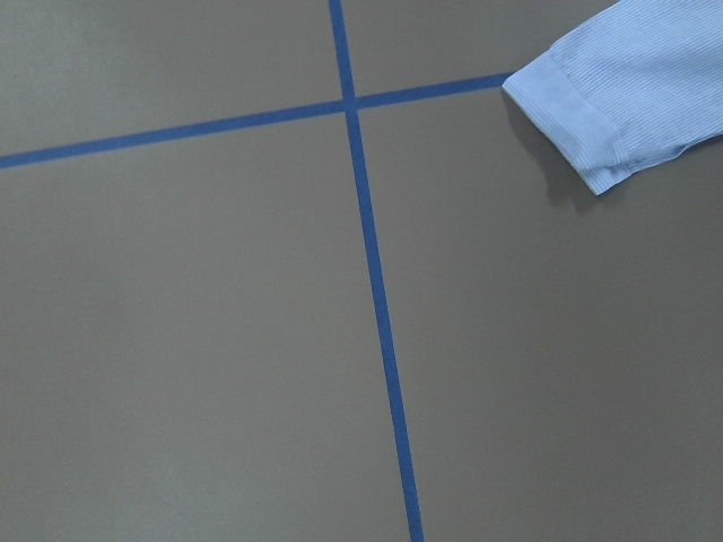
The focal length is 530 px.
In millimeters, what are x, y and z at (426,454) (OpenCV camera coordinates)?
(49, 137, 398)

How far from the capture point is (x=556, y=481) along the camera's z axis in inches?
15.50

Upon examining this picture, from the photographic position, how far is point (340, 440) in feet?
1.314

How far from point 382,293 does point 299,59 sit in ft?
0.646

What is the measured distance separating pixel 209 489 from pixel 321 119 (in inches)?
11.80

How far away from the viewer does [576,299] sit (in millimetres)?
401

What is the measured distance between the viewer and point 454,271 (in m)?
0.405

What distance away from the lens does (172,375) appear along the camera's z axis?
0.408m

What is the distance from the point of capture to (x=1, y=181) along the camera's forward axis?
0.419 metres

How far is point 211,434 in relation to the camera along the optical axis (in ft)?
1.326

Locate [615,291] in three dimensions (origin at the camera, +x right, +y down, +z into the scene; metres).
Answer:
(0.193, 0.014, 0.400)

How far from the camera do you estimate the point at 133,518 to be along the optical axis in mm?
402

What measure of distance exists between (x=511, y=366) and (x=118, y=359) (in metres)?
0.304

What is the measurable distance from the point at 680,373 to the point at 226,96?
41.0 cm

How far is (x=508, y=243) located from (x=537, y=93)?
0.381 feet

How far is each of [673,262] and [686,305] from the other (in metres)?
0.034

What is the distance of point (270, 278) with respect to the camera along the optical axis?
409 millimetres

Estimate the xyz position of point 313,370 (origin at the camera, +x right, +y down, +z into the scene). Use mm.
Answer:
(-37, 75, 404)
